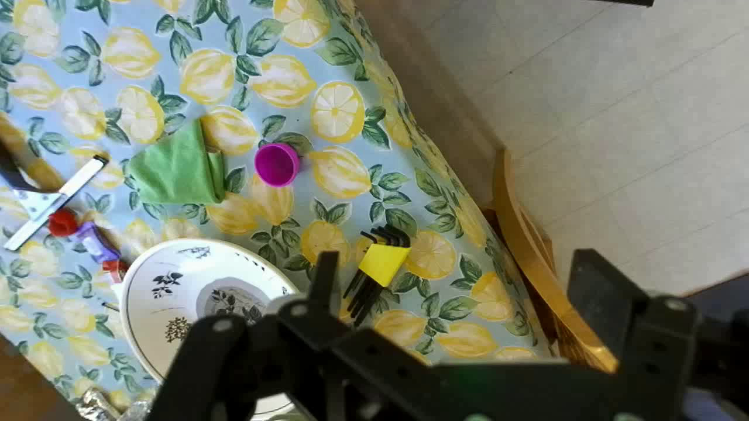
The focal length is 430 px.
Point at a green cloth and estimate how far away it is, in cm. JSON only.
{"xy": [175, 170], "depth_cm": 62.4}
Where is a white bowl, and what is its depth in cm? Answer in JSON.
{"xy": [196, 278], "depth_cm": 68.9}
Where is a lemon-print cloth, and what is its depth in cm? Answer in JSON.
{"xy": [123, 68], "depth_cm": 59.4}
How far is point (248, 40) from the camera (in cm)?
54.6
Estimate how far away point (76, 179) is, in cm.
67.2
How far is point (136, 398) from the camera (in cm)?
86.1
